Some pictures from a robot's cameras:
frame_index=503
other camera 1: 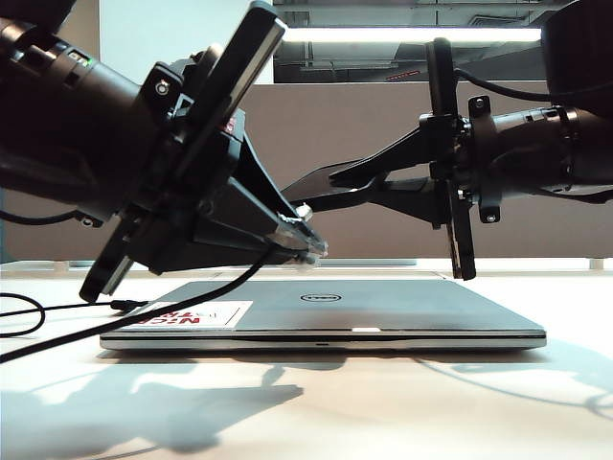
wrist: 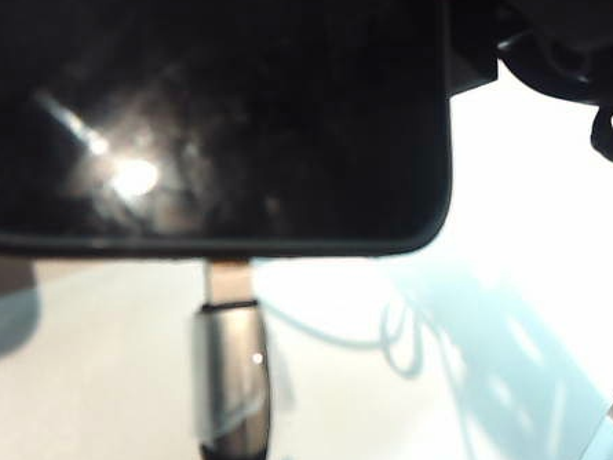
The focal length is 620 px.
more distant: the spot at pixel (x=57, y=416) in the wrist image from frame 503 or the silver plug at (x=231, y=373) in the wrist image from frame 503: The spot at pixel (x=57, y=416) in the wrist image from frame 503.
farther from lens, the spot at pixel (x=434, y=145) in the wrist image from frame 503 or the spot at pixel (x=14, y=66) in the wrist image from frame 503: The spot at pixel (x=434, y=145) in the wrist image from frame 503.
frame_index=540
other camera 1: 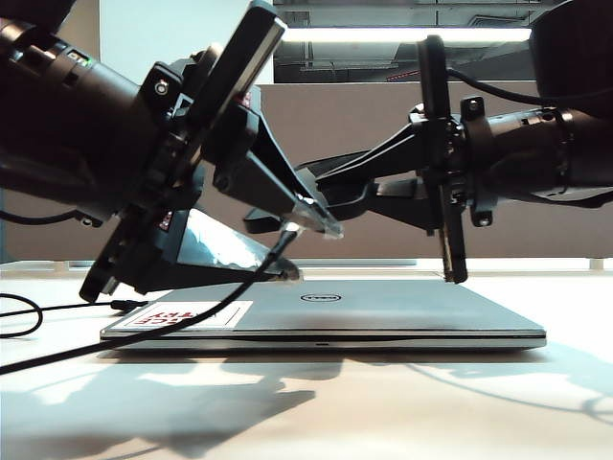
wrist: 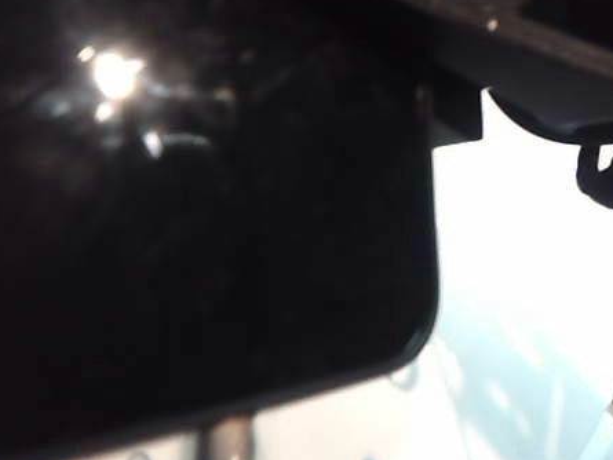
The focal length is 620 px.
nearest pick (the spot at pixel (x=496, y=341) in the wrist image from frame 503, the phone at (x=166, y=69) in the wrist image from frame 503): The phone at (x=166, y=69) in the wrist image from frame 503.
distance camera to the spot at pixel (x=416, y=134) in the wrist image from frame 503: 9.8 cm.
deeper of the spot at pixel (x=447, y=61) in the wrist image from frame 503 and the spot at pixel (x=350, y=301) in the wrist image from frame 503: The spot at pixel (x=350, y=301) in the wrist image from frame 503.
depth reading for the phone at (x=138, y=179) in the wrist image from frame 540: 7.5 cm.
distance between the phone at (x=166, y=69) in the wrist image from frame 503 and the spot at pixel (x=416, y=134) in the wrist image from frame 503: 4.1 cm.
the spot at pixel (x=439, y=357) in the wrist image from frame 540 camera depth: 28.6 cm.
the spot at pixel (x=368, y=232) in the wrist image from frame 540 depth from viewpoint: 9.4 cm.
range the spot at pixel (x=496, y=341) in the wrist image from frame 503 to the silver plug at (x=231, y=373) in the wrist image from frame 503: 26.8 cm.
